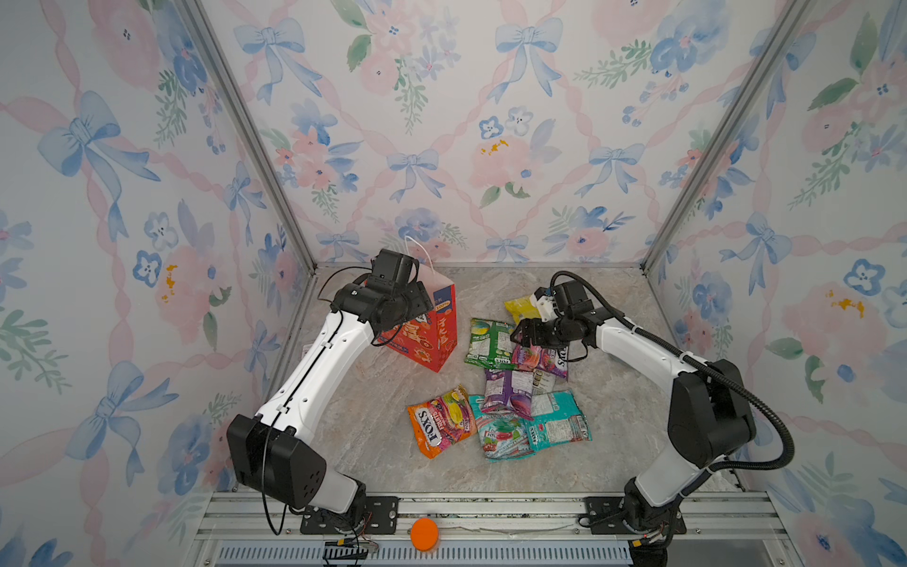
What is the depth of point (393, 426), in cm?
88.1
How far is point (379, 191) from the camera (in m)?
1.055
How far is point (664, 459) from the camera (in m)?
0.577
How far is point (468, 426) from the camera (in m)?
0.854
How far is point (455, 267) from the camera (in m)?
1.232
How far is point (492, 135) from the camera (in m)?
0.930
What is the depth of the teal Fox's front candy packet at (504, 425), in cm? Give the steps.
Opposite edges: (478, 429), (531, 421)
Physical size ~ 13.2 cm
Apparent size = sqrt((531 - 478)**2 + (429 - 421)**2) = 54 px
Focal length ~ 350 px
Distance = focal length * physical size / apparent size = 350 * 13.2 / 54 = 85.6 cm
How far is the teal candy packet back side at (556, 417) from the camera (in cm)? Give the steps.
Opposite edges: (551, 392), (560, 442)
Physical size ~ 12.0 cm
Apparent size = sqrt((560 - 551)**2 + (442 - 392)**2) = 51 px
Distance = focal length * physical size / apparent size = 350 * 12.0 / 51 = 82.4 cm
